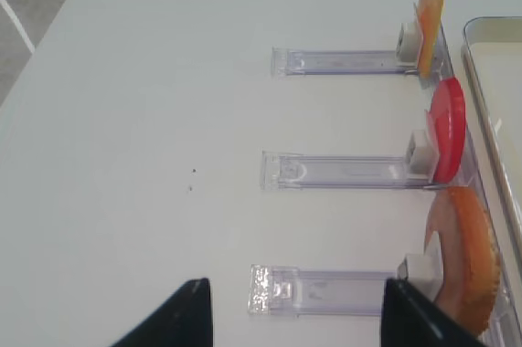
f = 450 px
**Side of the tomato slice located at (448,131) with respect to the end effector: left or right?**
Right, judging by the image.

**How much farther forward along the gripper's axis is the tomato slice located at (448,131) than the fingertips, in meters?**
Still 0.225 meters.

